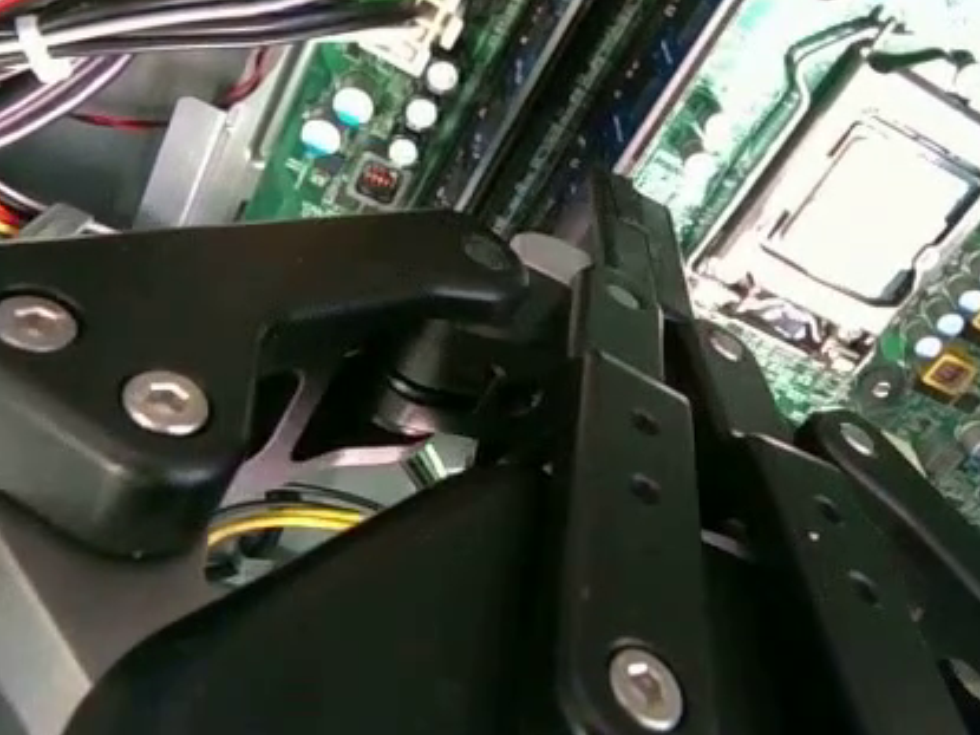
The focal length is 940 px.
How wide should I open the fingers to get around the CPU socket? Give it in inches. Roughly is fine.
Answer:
roughly 2 inches
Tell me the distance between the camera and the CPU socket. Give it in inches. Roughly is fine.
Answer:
roughly 8 inches
